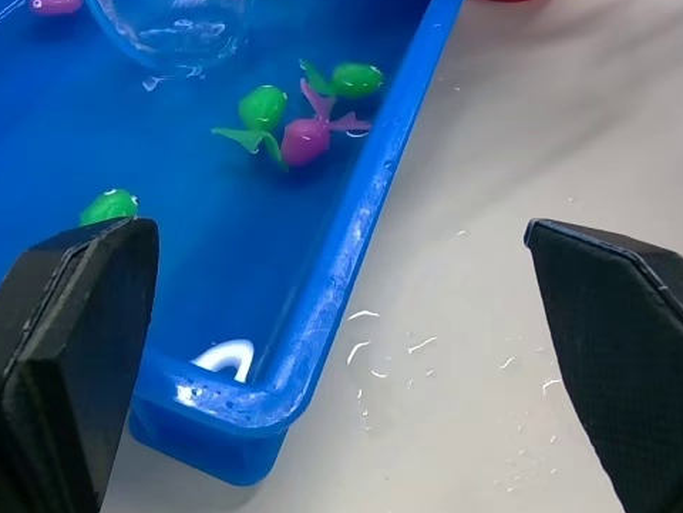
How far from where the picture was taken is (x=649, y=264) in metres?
0.073

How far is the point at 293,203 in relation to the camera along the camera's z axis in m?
0.217

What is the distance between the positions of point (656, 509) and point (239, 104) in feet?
0.663

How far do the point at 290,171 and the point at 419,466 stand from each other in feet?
0.392

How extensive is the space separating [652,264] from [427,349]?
0.144m

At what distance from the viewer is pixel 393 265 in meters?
0.229

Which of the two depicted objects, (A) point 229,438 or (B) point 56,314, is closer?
(B) point 56,314

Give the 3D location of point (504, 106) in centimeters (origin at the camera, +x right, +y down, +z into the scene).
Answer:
(8.5, -7.9, 30.0)

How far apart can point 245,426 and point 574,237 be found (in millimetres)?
67

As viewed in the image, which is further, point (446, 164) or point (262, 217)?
point (446, 164)

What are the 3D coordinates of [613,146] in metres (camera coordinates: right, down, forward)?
(0.141, -0.057, 0.297)

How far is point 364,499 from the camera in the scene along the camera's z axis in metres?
0.180

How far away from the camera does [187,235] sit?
204 mm

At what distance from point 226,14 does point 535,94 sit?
0.173 meters

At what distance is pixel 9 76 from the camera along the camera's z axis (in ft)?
0.716

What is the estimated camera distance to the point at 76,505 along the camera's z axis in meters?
0.065

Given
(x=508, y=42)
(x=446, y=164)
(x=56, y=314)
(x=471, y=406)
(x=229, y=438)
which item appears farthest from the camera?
(x=508, y=42)

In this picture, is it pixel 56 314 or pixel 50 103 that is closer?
pixel 56 314

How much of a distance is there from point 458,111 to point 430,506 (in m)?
0.191

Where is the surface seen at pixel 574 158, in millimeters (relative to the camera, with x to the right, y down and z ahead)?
(116, -49, 287)

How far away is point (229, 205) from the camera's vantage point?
8.38 inches

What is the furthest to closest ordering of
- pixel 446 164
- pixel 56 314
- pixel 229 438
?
pixel 446 164
pixel 229 438
pixel 56 314

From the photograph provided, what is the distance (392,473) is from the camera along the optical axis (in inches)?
7.30
